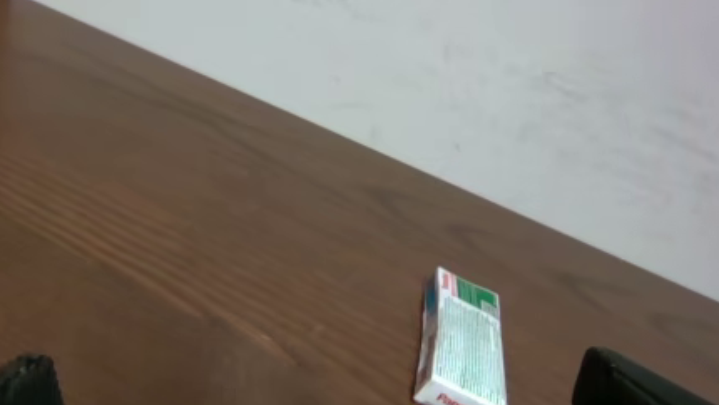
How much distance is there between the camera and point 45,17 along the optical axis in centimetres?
61.1

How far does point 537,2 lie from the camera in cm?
53.9

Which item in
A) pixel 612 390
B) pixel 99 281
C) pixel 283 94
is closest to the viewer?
pixel 612 390

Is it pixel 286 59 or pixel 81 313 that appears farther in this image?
pixel 286 59

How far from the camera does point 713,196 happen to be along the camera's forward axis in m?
0.588

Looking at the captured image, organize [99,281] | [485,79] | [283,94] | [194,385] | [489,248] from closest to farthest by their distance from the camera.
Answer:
[194,385], [99,281], [489,248], [485,79], [283,94]

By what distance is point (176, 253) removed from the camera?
0.365m

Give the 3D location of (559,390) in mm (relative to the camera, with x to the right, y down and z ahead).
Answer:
(141, 134, 404)

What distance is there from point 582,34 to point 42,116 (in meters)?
0.506

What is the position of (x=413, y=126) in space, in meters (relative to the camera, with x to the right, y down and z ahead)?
(0.059, -0.085, 0.615)

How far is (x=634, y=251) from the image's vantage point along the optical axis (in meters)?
0.630

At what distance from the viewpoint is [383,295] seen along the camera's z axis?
0.416m

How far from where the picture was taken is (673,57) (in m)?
0.538

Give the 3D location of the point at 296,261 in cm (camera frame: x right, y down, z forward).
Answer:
(-4.8, 4.5, 40.8)

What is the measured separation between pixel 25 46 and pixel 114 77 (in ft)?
0.327

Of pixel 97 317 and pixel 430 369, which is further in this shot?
pixel 430 369

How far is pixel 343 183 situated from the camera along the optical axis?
54.2 cm

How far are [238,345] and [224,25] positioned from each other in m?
0.414

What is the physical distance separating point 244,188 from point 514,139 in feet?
0.990

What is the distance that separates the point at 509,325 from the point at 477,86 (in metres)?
0.259

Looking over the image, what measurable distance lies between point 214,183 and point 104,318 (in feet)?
0.590

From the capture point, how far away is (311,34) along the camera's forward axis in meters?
0.593

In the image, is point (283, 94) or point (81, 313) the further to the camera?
point (283, 94)
